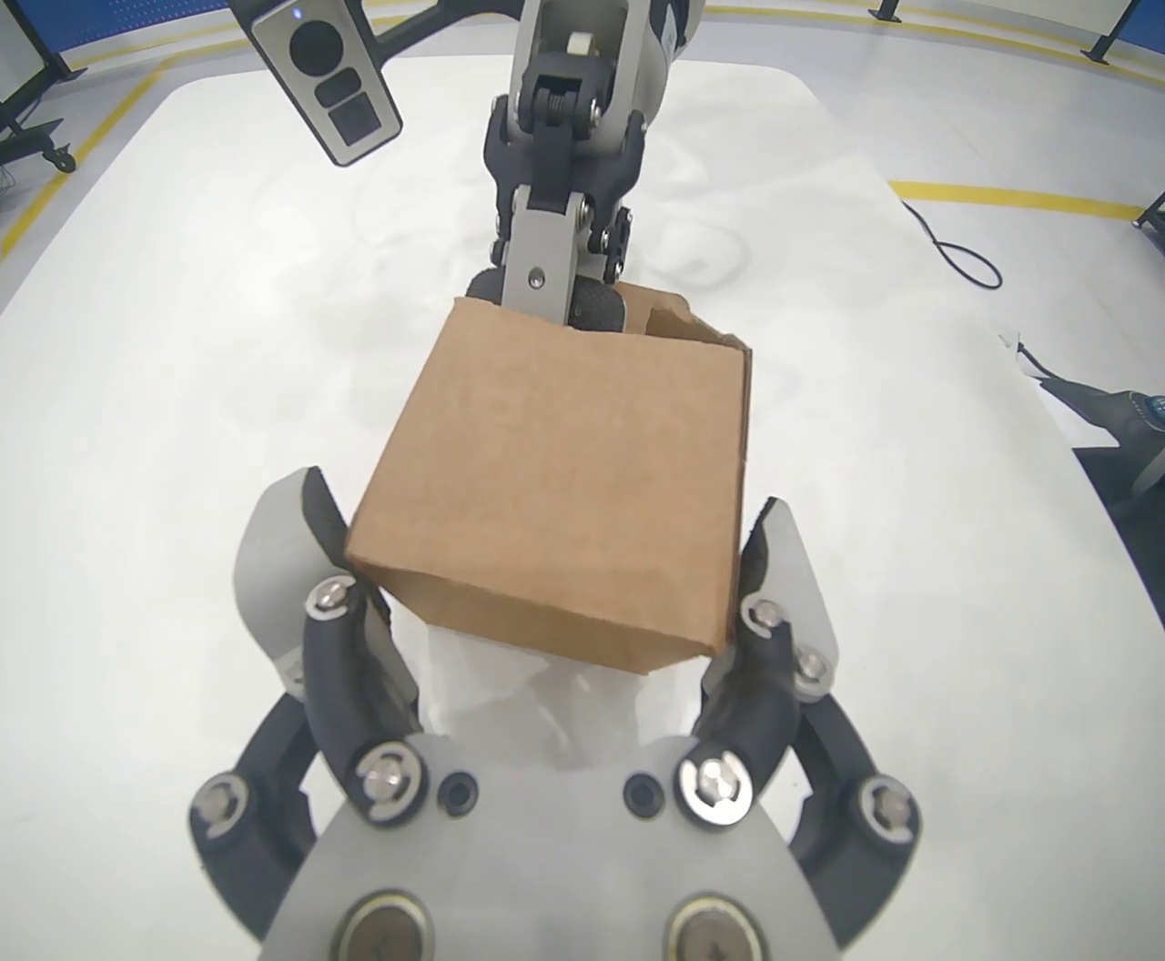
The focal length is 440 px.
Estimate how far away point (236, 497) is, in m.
0.18
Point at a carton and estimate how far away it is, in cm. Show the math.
Position in the image: (565, 473)
Edge pixels: (388, 441), (740, 522)
Size in the image = sqrt((740 - 388)^2 + (522 - 441)^2) = 361 px
True size: about 7.9 cm
Depth = focal length * true size / size in the image = 440 * 7.9 / 361 = 9.6 cm
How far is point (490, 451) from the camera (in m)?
0.10
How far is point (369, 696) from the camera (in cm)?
7.0
